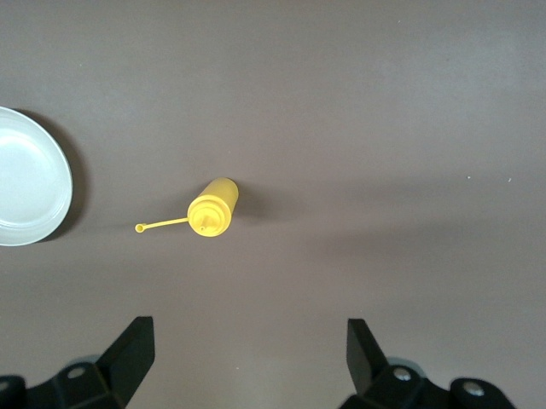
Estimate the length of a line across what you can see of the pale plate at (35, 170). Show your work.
True size ≈ 17.2 cm
Edges: (36, 123), (36, 241)
Apparent size = 241 - 123 = 118 px
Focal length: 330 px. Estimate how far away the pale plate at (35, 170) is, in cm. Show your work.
Distance from the camera = focal length * true size / apparent size = 330 * 17.2 / 118 = 48.1 cm
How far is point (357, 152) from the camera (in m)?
0.49
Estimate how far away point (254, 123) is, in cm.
47.5
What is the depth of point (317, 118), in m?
0.48
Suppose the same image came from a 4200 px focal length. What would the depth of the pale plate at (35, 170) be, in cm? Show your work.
Distance from the camera = focal length * true size / apparent size = 4200 * 17.2 / 118 = 612.2 cm
